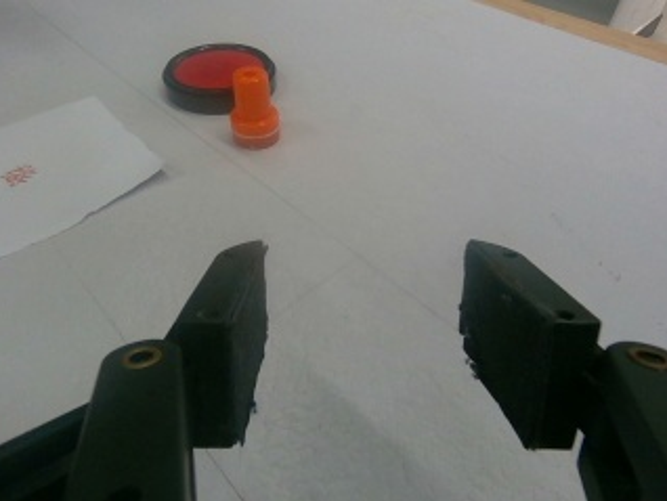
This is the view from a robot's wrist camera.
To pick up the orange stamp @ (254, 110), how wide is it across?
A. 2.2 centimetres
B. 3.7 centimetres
A.
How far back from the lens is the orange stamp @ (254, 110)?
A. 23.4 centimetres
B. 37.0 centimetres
A.
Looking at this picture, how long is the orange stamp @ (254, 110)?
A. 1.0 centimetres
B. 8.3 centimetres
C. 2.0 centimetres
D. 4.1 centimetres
D.
